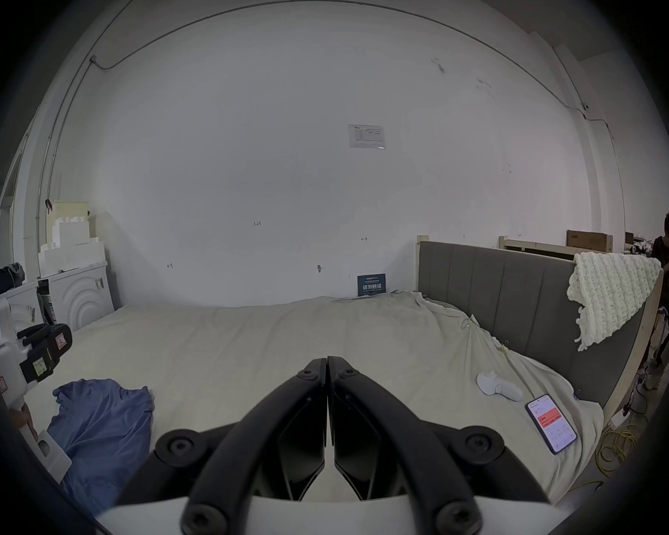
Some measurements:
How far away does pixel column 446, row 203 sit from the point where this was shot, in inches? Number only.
49
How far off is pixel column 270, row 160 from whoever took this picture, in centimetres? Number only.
107
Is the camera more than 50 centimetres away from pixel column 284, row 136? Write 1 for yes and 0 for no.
1
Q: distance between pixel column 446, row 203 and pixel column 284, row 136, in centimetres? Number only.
110
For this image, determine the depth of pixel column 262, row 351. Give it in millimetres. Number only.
638
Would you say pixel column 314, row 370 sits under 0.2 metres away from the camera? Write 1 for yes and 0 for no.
1
